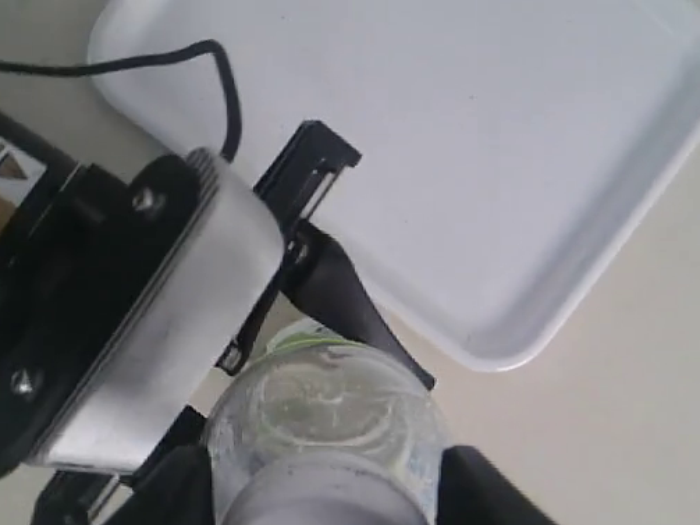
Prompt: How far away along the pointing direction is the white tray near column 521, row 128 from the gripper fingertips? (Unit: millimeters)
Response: 243 mm

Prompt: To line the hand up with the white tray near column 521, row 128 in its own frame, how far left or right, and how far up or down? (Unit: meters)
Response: 0.099 m right, 0.039 m up

